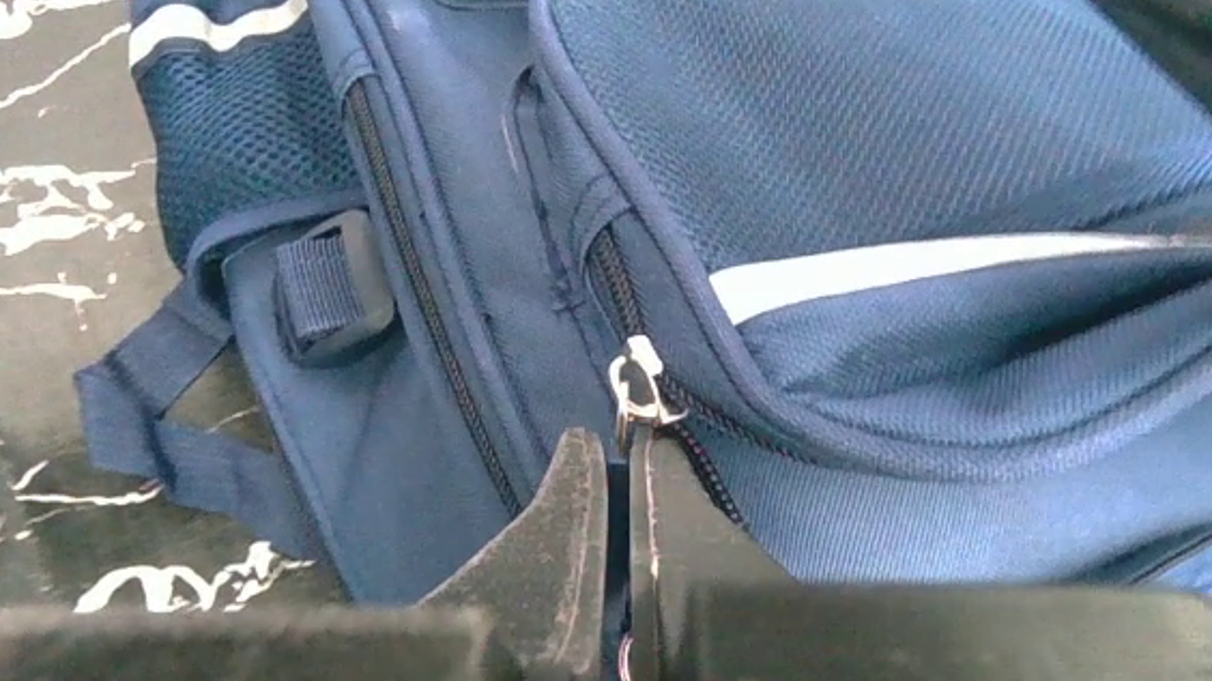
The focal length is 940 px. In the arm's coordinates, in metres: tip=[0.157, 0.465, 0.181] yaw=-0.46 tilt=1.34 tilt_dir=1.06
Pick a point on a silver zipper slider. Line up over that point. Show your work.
Silver zipper slider: pixel (637, 366)
Where the gripper would land: (483, 607)
Offset right in the image ≈ 0.008 m
Offset up in the image ≈ 0.012 m
Image right, in the arm's axes = (cos(yaw), sin(yaw)) = (cos(-0.46), sin(-0.46)) = (0.896, -0.444)
Image up, in the arm's axes = (-sin(yaw), cos(yaw)) = (0.444, 0.896)
Move = offset right · image right + offset up · image up = 0.008 · (0.896, -0.444) + 0.012 · (0.444, 0.896) = (0.012, 0.007) m
Goal = tip + move = (0.157, 0.465) + (0.012, 0.007) = (0.169, 0.472) m
Distance to move = √(0.012² + 0.007²) = 0.014 m
Lined up before the move (within 0.02 m)? 0.014 < 0.02, so yes
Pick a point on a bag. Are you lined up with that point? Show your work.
Bag: pixel (561, 114)
Where the gripper would land: (483, 607)
Offset right in the image ≈ -0.007 m, ignoring height (the point only appears right of the landing spot because of the viewpoint)
Offset up in the image ≈ 0.058 m
Image right, in the arm's axes = (cos(yaw), sin(yaw)) = (cos(-0.46), sin(-0.46)) = (0.896, -0.444)
Image up, in the arm's axes = (-sin(yaw), cos(yaw)) = (0.444, 0.896)
Move = offset right · image right + offset up · image up = -0.007 · (0.896, -0.444) + 0.058 · (0.444, 0.896) = (0.019, 0.055) m
Goal = tip + move = (0.157, 0.465) + (0.019, 0.055) = (0.176, 0.520) m
Distance to move = √(0.019² + 0.055²) = 0.058 m
Lined up (within 0.02 m)? 0.058 ≥ 0.02, so no
